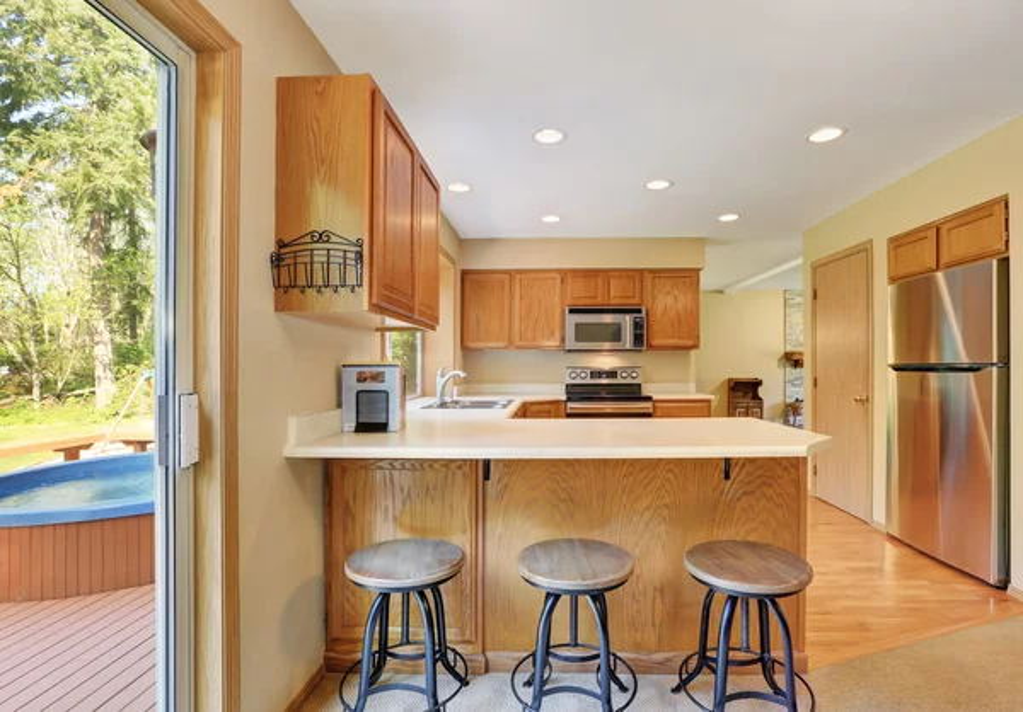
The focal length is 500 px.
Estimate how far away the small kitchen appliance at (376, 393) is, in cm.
201.8
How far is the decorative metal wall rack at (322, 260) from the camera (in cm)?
154.3
